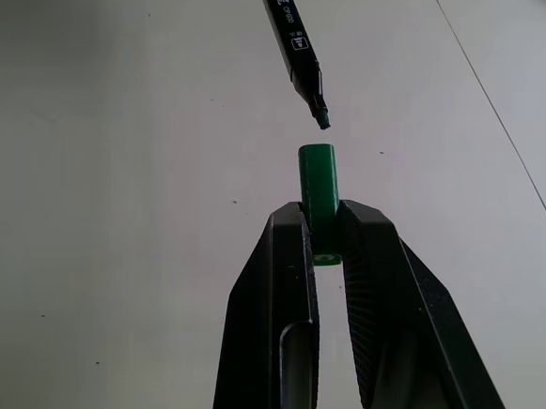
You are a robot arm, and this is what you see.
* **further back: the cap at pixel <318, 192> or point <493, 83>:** point <493, 83>
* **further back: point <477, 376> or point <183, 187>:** point <183, 187>
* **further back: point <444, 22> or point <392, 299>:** point <444, 22>
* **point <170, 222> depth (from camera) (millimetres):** 169
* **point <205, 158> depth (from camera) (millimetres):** 187
